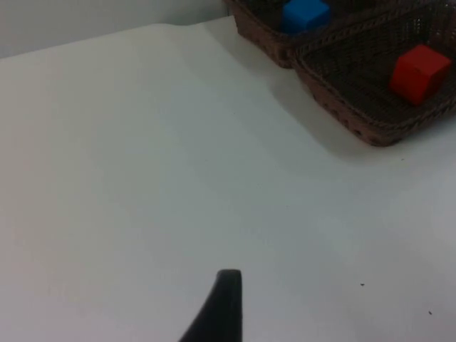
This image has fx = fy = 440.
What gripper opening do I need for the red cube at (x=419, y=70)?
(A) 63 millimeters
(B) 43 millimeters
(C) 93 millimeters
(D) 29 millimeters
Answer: (A)
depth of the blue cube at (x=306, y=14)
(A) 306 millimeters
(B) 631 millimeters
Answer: (B)
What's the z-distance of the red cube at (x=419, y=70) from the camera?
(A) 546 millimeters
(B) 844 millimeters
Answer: (A)
